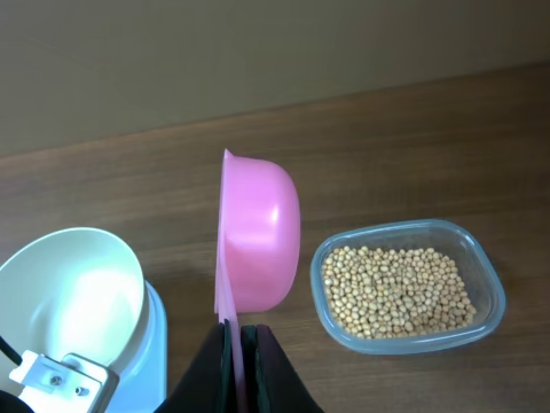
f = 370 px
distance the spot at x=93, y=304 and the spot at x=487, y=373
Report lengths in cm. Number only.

40.2

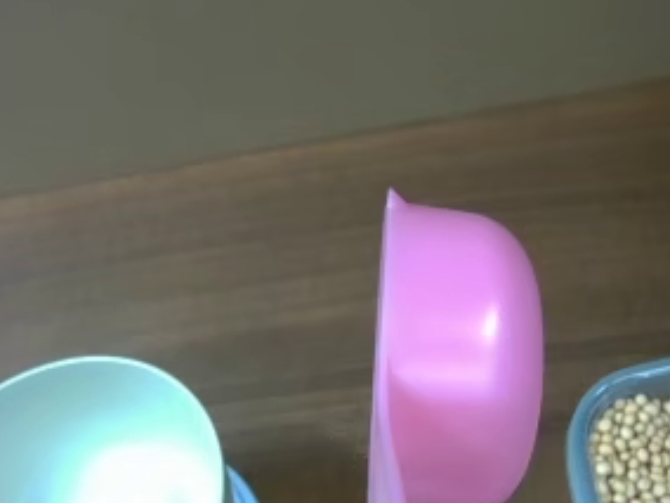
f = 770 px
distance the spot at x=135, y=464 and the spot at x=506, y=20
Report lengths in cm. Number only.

38.5

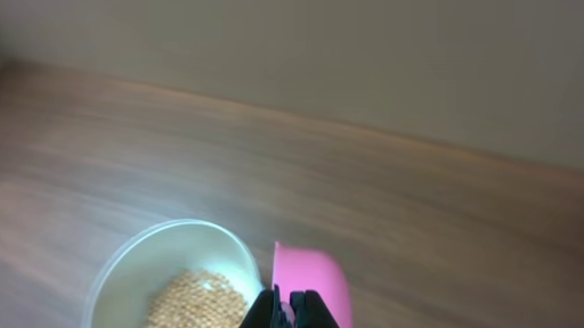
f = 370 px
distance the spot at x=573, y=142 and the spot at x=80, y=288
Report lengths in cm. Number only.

63.6

